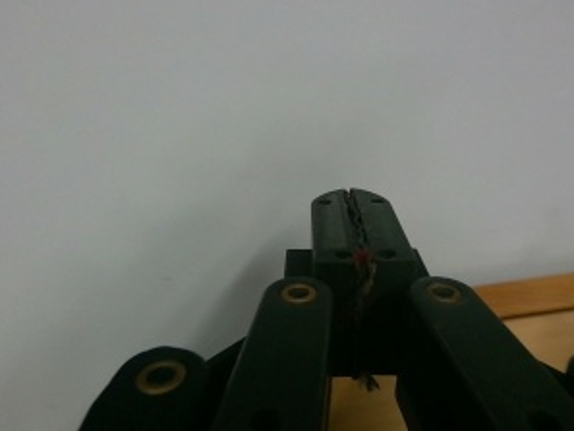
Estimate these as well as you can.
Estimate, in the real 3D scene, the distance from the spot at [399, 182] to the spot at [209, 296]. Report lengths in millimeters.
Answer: about 74 mm
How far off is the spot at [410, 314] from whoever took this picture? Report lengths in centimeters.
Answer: about 6.5 cm
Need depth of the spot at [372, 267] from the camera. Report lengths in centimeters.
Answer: about 7.1 cm
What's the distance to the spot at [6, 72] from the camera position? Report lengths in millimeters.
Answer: about 182 mm
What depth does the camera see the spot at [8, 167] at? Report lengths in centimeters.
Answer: about 15.8 cm
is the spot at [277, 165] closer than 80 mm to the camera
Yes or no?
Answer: no
